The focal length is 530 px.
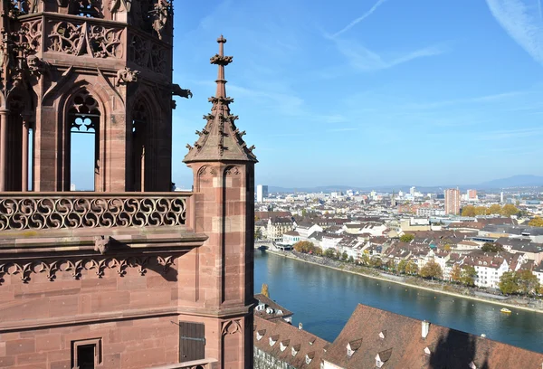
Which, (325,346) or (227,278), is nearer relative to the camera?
(227,278)

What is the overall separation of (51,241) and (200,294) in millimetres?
2280

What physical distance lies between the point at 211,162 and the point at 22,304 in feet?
10.8

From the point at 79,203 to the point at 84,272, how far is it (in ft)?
3.36

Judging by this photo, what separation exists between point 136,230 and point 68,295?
132cm

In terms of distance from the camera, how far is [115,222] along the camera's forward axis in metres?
7.57

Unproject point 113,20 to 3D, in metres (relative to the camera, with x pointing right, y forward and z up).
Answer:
(-2.56, 8.54, 2.66)

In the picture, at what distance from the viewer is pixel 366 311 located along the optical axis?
4162cm

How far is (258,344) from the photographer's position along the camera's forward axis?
49.9 meters

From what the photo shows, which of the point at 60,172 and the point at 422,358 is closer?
the point at 60,172

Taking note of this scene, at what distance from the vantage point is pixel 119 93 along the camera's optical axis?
8.59 meters

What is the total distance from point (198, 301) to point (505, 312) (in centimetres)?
7813

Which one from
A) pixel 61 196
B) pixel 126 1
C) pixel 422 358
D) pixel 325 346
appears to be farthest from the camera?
pixel 325 346

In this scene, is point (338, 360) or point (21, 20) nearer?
point (21, 20)

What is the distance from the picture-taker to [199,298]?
8.01 meters

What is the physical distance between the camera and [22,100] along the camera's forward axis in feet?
27.6

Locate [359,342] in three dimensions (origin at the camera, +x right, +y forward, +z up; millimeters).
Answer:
(6548, 39125, -11719)

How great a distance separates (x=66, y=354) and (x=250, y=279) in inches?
112

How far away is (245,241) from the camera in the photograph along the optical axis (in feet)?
26.6

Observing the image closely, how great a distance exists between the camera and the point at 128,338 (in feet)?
25.8

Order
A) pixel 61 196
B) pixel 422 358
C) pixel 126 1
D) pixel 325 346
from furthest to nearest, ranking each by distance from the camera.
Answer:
pixel 325 346
pixel 422 358
pixel 126 1
pixel 61 196

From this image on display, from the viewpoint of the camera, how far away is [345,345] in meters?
39.9

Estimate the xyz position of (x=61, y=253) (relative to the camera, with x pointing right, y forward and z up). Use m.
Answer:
(-2.89, 7.29, -0.96)
